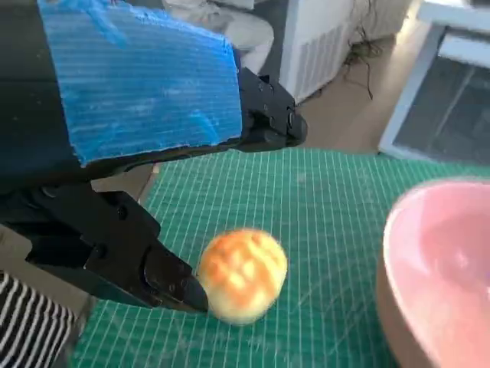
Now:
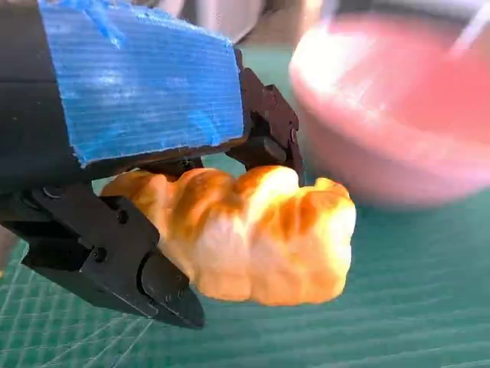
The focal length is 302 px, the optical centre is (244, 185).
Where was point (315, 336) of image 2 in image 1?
out of view
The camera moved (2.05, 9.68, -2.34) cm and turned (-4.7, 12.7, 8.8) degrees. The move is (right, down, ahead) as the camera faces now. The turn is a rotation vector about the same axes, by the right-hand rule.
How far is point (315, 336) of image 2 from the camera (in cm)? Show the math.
Match in image 1: out of view, so can't triangulate
Depth ≈ 17.6 cm
